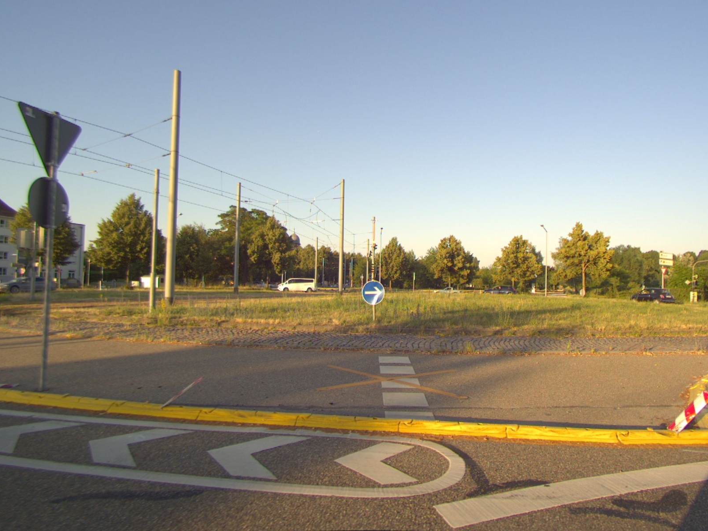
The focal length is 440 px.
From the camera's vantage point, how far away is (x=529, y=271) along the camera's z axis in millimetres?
65568

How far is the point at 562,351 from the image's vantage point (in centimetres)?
803

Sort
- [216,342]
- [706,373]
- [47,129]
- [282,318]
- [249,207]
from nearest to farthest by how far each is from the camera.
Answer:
[47,129] < [706,373] < [216,342] < [282,318] < [249,207]

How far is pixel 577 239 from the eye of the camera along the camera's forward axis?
193 feet

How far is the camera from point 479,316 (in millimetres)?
11622

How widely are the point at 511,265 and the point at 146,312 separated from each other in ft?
206

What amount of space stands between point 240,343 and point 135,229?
55322 mm

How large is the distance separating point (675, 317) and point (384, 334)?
9377mm

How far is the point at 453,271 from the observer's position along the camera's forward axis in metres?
79.2

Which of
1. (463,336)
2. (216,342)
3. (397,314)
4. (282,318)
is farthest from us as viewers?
(397,314)

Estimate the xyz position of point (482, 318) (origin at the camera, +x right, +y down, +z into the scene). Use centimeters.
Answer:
(330, 132, 1106)

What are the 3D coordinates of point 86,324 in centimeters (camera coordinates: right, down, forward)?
(-615, 131, 1027)

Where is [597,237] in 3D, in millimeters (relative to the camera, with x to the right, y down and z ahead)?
(33158, -3650, 58182)

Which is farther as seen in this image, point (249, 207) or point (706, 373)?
point (249, 207)

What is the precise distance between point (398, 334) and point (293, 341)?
2290 millimetres

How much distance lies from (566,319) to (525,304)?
404cm

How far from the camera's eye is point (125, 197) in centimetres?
5992

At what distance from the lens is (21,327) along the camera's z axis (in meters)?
10.1

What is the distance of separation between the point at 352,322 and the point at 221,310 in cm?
388

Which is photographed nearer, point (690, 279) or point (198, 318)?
point (198, 318)

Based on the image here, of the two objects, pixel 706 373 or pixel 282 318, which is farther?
pixel 282 318

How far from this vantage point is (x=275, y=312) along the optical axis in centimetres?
1270

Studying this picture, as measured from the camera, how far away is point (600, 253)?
191 ft
